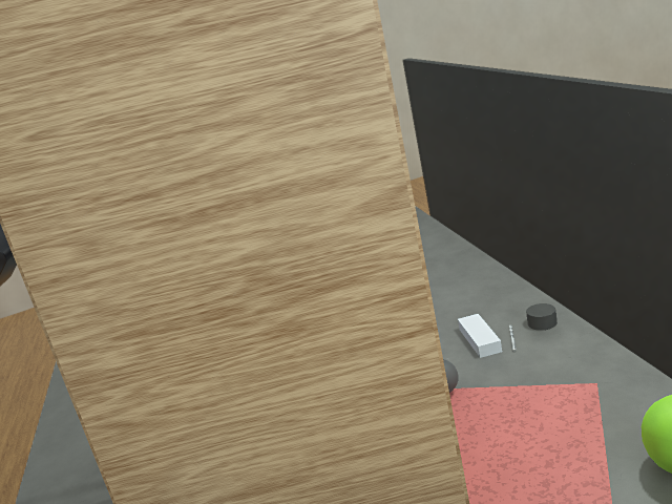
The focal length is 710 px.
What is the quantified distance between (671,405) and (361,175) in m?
0.370

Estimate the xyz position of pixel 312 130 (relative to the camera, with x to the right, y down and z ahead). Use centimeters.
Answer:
(-1.6, -8.2, 47.9)

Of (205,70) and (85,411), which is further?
(85,411)

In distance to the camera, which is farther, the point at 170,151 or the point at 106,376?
the point at 106,376

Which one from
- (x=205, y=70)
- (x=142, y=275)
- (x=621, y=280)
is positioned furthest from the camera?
(x=621, y=280)

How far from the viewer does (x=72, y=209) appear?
0.479 m

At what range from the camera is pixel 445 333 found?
98.9cm

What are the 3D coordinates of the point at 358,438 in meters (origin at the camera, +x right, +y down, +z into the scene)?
(0.018, 0.148, 0.563)

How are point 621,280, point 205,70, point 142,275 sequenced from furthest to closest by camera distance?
point 621,280 > point 142,275 > point 205,70

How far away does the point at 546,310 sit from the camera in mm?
945

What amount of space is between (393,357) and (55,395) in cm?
71.7

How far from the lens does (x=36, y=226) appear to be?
0.480m

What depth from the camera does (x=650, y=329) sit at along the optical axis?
1225mm

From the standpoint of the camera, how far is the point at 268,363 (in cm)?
53.3

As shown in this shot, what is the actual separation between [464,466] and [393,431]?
0.639 ft

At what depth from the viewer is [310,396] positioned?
54.6cm

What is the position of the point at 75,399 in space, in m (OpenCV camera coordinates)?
(-0.194, 0.110, 0.526)

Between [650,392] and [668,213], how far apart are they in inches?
16.42

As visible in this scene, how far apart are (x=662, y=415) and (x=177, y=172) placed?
0.471m

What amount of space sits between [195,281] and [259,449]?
149 millimetres

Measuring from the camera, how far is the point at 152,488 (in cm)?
55.8

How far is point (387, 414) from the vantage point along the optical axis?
0.559 metres
